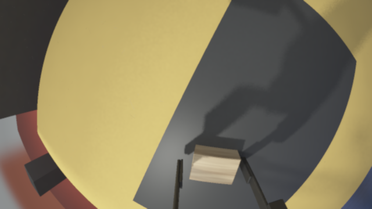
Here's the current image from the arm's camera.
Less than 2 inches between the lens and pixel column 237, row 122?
no
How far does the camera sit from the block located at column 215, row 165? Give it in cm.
11.6 centimeters
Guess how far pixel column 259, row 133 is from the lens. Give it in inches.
4.9 inches
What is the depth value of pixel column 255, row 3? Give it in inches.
4.0 inches
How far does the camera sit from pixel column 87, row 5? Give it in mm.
136 millimeters
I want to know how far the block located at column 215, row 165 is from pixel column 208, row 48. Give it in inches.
4.4 inches
